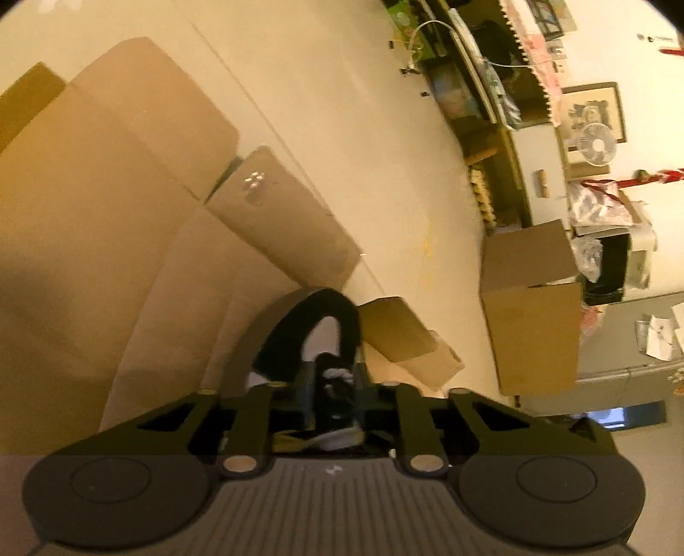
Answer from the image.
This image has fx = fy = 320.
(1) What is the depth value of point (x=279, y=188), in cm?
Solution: The distance between the lens and point (x=279, y=188) is 23.2 cm.
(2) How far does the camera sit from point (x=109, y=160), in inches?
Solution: Point (x=109, y=160) lies at roughly 5.5 in from the camera.
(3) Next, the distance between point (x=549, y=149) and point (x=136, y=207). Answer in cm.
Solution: Point (x=136, y=207) lies at a distance from point (x=549, y=149) of about 124.1 cm.
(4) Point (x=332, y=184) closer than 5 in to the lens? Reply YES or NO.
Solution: NO.
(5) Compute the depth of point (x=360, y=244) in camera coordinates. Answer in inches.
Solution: Measured from the camera, point (x=360, y=244) is 14.4 in away.
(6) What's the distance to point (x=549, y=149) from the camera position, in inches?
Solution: Measured from the camera, point (x=549, y=149) is 34.1 in away.
